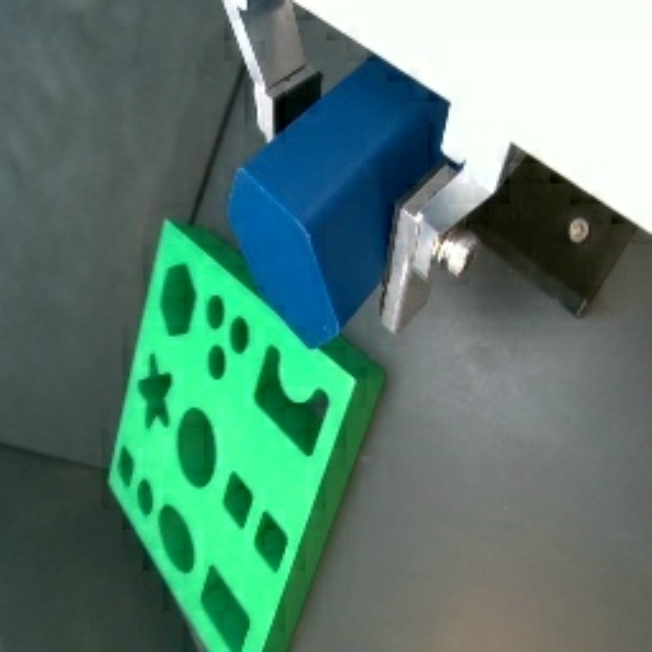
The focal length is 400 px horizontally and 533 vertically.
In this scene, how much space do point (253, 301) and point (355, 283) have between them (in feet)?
0.66

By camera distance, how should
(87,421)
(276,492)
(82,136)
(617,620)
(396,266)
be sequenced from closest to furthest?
(396,266), (617,620), (276,492), (82,136), (87,421)

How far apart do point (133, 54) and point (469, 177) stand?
1.221 feet

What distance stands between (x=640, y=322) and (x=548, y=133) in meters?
0.21

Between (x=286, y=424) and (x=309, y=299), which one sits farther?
(x=286, y=424)

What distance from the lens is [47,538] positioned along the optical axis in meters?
0.44

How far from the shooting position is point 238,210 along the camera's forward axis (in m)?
0.13

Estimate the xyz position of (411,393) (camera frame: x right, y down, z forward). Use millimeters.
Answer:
(68, 36, 293)

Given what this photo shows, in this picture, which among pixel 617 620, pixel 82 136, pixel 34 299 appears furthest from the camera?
pixel 34 299

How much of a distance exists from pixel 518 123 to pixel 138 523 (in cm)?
43.2

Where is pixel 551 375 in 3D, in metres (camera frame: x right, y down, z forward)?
(0.143, 0.022, 0.243)

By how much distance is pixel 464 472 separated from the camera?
272 millimetres

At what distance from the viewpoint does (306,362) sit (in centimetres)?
28.5

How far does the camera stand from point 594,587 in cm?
23.1

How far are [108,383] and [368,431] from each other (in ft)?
1.08

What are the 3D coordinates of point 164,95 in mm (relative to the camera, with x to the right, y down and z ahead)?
(-147, -167, 377)

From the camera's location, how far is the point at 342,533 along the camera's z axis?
0.33 metres

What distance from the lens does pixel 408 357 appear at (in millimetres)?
295

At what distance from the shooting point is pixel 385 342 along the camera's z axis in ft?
1.00

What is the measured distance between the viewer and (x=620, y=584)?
0.22 m

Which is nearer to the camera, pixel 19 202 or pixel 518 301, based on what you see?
pixel 518 301

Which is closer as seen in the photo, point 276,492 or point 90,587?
point 276,492

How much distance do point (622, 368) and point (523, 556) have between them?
0.345 feet
